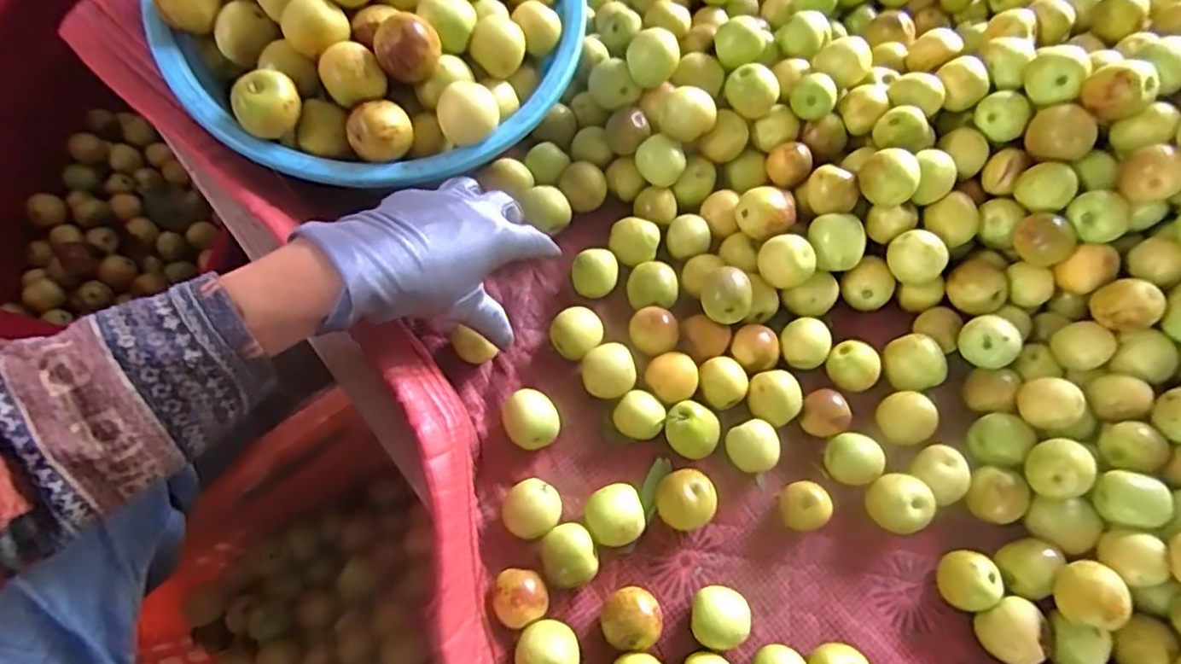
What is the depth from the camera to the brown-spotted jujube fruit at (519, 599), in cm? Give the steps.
Edges: (519, 568), (519, 630)
Physical span across the view ≈ 3.5 cm
Apparent span = 630 - 568 = 62 px
Focal length ≈ 660 px
Distance from the camera = focal length × physical span / apparent span = 660 × 3.5 / 62 = 37.3 cm
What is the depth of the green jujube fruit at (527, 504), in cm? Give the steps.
Edges: (531, 477), (531, 540)
Physical span across the view ≈ 3.7 cm
Apparent span = 540 - 477 = 63 px
Distance from the camera = focal length × physical span / apparent span = 660 × 3.7 / 63 = 38.8 cm
